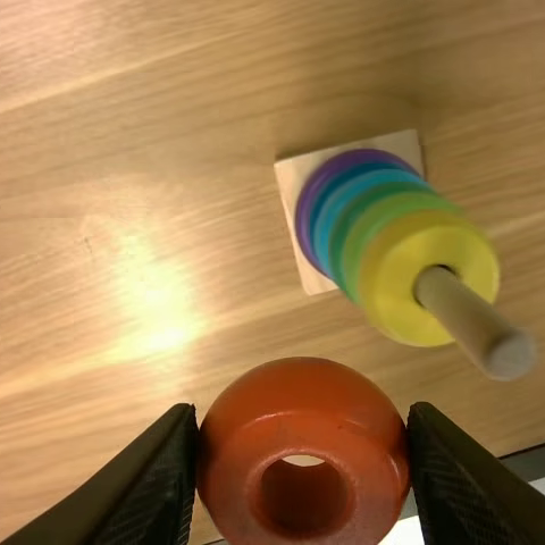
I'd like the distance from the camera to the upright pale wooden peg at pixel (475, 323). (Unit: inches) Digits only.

4.5

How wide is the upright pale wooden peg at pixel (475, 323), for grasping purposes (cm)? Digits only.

1.3

